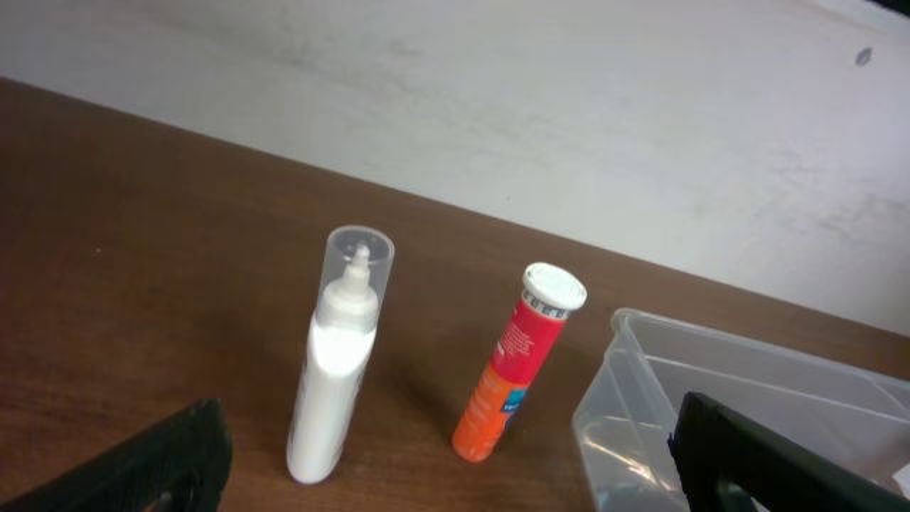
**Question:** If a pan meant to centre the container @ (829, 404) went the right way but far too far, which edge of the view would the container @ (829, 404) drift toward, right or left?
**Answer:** left

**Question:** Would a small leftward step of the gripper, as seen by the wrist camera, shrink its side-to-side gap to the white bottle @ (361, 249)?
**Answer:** yes

